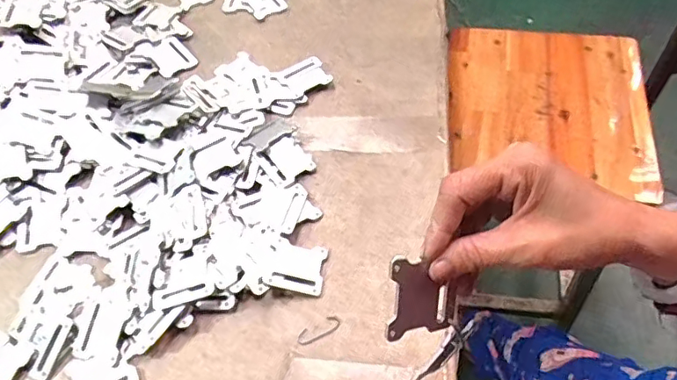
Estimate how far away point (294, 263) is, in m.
0.46
